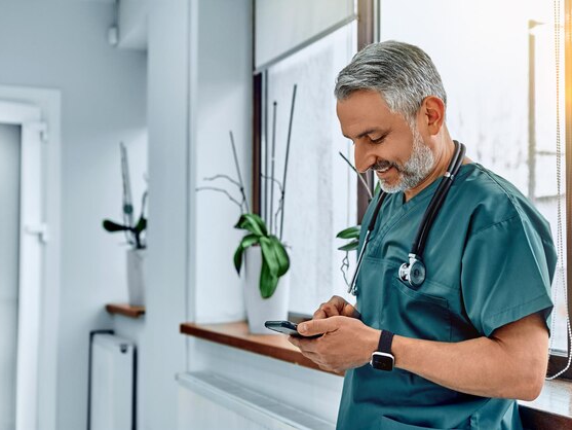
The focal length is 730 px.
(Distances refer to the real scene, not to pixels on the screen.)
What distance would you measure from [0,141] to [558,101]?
10.1 ft

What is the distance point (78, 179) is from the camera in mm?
3958

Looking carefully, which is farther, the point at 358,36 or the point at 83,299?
the point at 83,299

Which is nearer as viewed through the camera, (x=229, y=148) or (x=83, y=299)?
(x=229, y=148)

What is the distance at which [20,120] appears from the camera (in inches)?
151

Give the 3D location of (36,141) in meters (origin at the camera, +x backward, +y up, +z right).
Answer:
(-3.85, 0.39, -1.32)

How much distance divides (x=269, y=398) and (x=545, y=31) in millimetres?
1342

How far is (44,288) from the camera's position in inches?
151

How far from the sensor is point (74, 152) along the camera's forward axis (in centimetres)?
395

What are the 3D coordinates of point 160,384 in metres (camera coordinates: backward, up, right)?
(-3.07, -0.71, -0.53)

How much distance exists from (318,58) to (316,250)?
2.24 ft

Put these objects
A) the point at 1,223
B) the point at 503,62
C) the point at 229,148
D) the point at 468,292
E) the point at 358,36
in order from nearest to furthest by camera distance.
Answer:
the point at 468,292
the point at 503,62
the point at 358,36
the point at 229,148
the point at 1,223

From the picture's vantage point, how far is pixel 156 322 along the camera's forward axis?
315 centimetres

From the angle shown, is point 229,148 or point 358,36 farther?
point 229,148

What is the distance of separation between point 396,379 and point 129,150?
3.07m

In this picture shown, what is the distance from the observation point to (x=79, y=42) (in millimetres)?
3973

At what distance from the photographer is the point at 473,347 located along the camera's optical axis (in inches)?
44.2

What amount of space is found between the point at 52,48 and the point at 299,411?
265 centimetres

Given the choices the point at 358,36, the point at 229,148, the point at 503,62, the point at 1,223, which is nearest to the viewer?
the point at 503,62

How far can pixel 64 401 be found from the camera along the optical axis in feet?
12.7

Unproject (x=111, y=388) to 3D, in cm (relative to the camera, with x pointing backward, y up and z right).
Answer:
(-355, -84, -85)

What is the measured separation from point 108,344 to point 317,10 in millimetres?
2028

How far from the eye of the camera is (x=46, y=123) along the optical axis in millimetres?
3868
